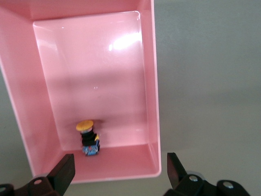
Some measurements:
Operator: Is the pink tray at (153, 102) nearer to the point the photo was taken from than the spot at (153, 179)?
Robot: Yes.
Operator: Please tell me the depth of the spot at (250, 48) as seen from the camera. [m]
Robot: 0.334 meters.
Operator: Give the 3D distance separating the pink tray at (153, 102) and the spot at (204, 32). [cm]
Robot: 18.6 centimeters.
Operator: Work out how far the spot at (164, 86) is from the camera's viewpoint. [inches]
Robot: 13.9 inches.
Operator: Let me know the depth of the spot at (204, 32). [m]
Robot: 0.325 meters.
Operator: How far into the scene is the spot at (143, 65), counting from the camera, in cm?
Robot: 33.9 centimeters.
